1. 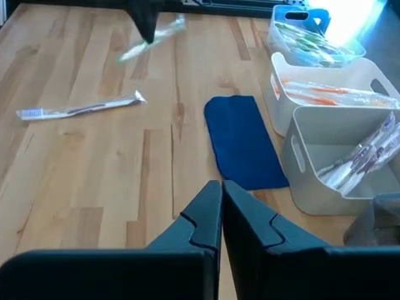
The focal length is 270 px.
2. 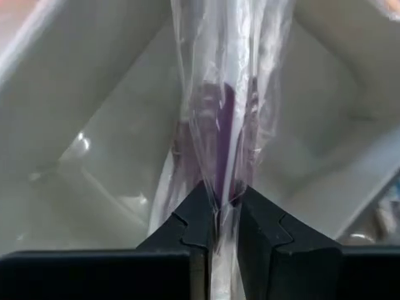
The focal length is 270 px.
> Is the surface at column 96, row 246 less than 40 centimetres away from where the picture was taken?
Yes
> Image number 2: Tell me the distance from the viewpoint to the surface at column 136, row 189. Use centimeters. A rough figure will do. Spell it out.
Seventeen centimetres
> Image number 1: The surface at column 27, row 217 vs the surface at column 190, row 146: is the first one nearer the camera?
Yes
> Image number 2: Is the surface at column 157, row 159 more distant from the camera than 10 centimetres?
Yes
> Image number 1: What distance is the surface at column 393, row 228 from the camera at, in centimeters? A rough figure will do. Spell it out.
Thirty-six centimetres
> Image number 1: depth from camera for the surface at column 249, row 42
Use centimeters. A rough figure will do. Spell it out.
Sixty-three centimetres
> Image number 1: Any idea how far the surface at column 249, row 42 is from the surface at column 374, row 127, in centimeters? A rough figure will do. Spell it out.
Thirty-four centimetres
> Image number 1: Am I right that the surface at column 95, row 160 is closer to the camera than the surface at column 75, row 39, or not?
Yes
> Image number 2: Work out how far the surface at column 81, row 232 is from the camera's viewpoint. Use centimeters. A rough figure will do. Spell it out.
Seventeen centimetres
